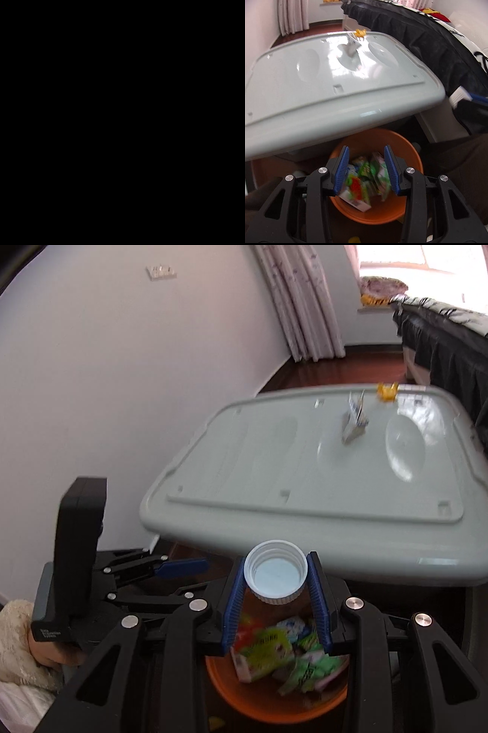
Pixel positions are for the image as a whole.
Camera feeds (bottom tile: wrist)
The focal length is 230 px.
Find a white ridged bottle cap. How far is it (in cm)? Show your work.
Position in the image: (276, 575)
Edges: (275, 540), (275, 605)
Apparent size = 605 - 540 = 65 px
Physical size ≈ 3.5 cm
Depth = focal length × physical size / apparent size = 230 × 3.5 / 65 = 12.4 cm
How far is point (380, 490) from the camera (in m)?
0.298
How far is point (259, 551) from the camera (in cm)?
12.3
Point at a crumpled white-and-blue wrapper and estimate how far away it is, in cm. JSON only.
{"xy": [354, 421], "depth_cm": 35.9}
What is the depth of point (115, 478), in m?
0.615
